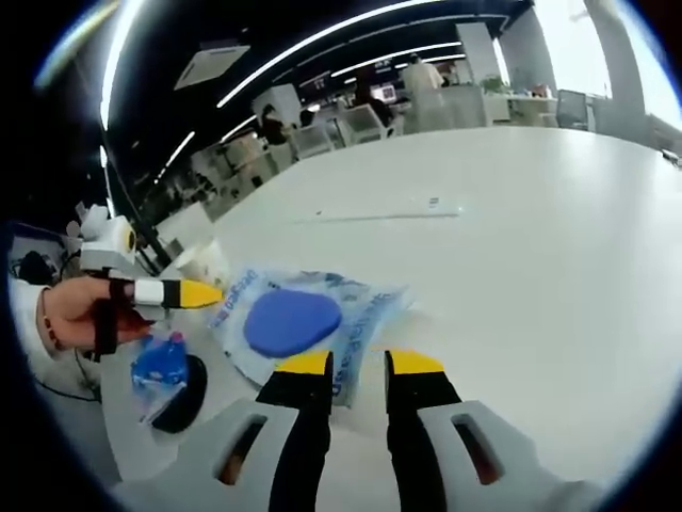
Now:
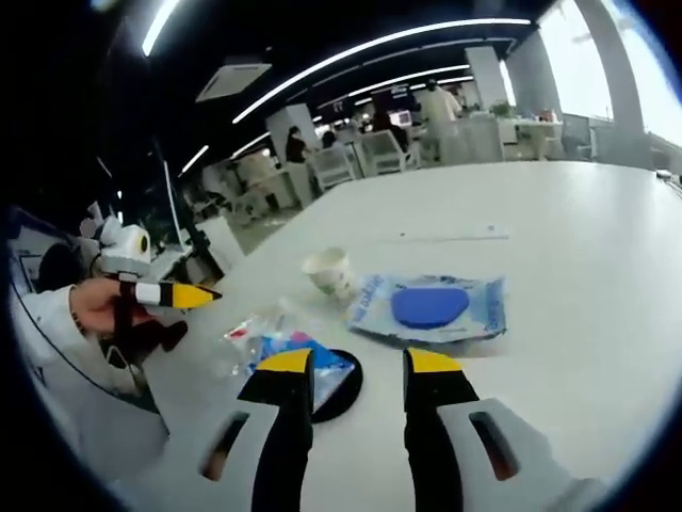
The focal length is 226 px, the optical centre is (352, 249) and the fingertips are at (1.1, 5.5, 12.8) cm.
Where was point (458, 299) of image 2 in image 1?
[326, 316]
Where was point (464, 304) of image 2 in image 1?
[330, 326]
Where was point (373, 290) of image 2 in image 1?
[242, 289]
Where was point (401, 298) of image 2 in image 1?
[264, 302]
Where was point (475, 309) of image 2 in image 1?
[343, 336]
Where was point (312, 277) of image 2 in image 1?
[181, 271]
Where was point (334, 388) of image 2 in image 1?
[171, 400]
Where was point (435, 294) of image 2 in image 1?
[301, 303]
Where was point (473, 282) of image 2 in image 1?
[364, 287]
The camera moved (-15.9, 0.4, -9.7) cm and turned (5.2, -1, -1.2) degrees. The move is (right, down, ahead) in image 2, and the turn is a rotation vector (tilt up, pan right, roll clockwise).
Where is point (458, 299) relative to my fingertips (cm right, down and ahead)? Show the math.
Same point in image 1: (326, 316)
Lens distortion: too large to triangulate
Estimated depth ~ 26.5 cm
Right of the camera ~ 13.8 cm
Down from the camera ~ 6.5 cm
Offset = (right, down, depth) - fingertips = (13.8, 6.5, 26.5) - (1.1, 5.5, 12.8) = (12.7, 1.0, 13.7) cm
Between the fingers? no
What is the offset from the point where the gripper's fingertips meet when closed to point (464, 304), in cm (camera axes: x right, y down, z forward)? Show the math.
Same point in image 1: (330, 326)
Lens distortion: too large to triangulate
Estimated depth ~ 25.4 cm
Right of the camera ~ 14.0 cm
Down from the camera ~ 6.9 cm
Offset = (right, down, depth) - fingertips = (14.0, 6.9, 25.4) - (1.1, 5.5, 12.8) = (12.9, 1.4, 12.6) cm
Between the fingers? no
